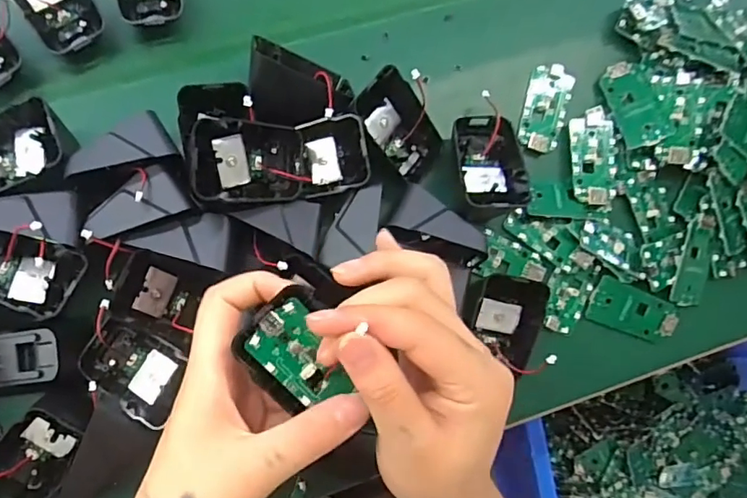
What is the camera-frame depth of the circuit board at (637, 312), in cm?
36.9
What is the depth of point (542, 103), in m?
0.37
